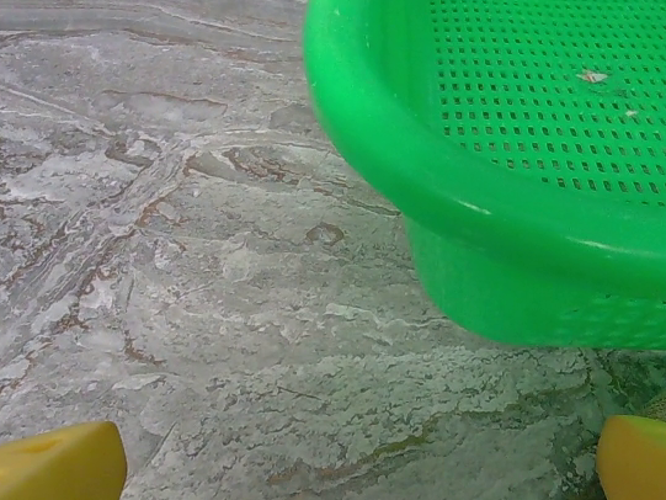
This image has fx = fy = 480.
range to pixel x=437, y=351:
161 mm
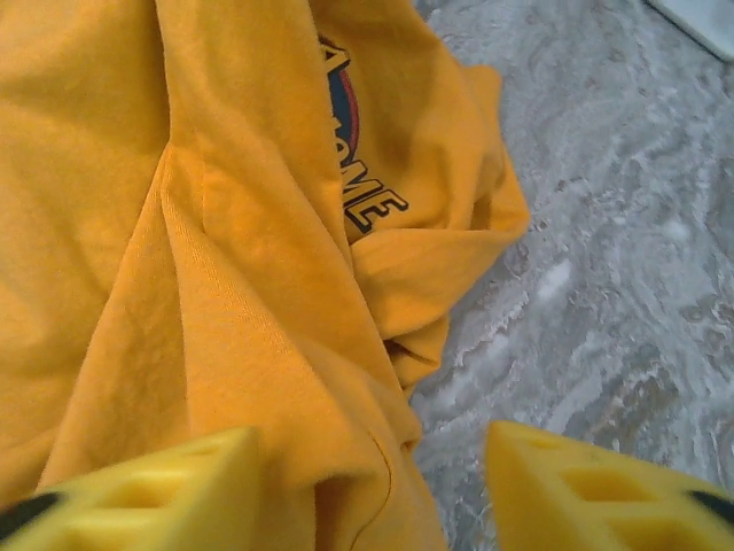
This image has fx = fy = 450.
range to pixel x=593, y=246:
270 mm
